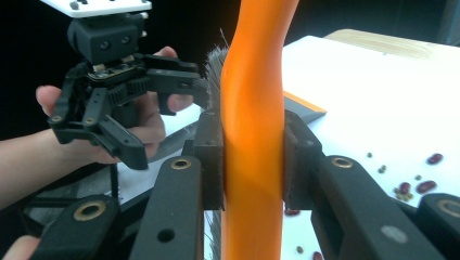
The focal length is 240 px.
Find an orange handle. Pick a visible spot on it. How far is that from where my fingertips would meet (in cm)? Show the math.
Where the fingertips would meet: pixel (248, 148), depth ≈ 11.2 cm
Orange handle: pixel (251, 87), depth ≈ 7.6 cm
Forward = object depth − fingertip depth = 7.6 − 11.2 = -3.6 cm
Right of the fingertips ≈ -0.2 cm
Down from the fingertips ≈ -2.2 cm
Straight-line distance = √(forward² + right² + down²) = √((-3.6)² + (-0.2)² + (-2.2)²) = 4.2 cm
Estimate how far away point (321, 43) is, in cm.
51.3
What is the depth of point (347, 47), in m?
0.469
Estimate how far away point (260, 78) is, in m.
0.075
